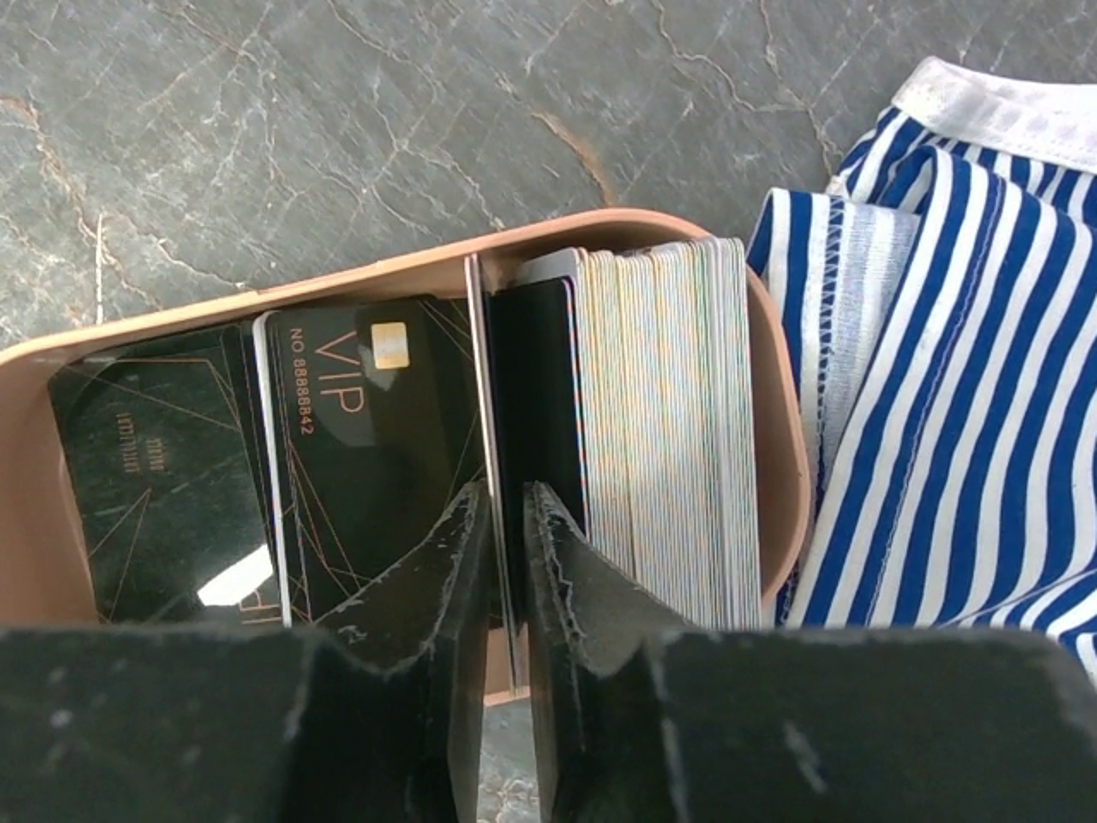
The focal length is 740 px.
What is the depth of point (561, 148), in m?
0.196
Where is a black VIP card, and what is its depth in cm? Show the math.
Pixel: (151, 398)
Edge pixels: (74, 494), (260, 471)
Apparent size = √((260 − 74)² + (494 − 471)²) = 187 px
Physical size ≈ 4.5 cm
Depth = focal length × physical size ÷ apparent size = 740 × 4.5 ÷ 187 = 17.8 cm
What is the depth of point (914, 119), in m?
0.182
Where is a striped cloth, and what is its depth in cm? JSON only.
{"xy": [1005, 275], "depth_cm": 17.2}
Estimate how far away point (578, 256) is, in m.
0.142
